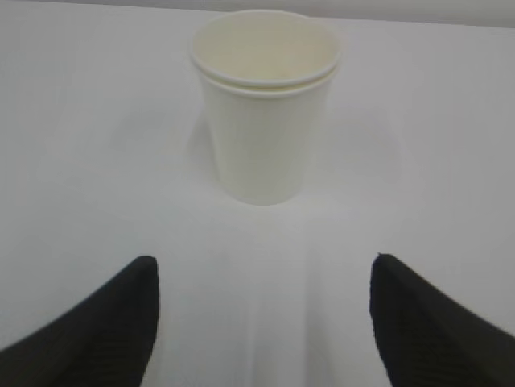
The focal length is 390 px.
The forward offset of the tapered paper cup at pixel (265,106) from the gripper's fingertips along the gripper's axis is 7.2cm.
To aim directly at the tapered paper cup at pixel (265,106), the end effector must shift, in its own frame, up.
